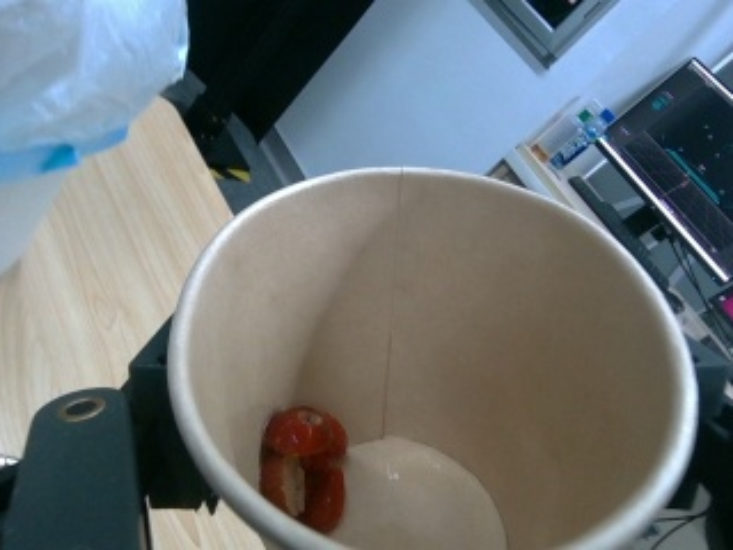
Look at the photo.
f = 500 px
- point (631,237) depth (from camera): 1580 millimeters
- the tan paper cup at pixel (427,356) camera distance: 129 millimeters
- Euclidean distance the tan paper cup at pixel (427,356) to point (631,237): 1673 millimeters
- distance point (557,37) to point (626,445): 1448 millimeters
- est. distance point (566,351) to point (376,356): 52 millimeters
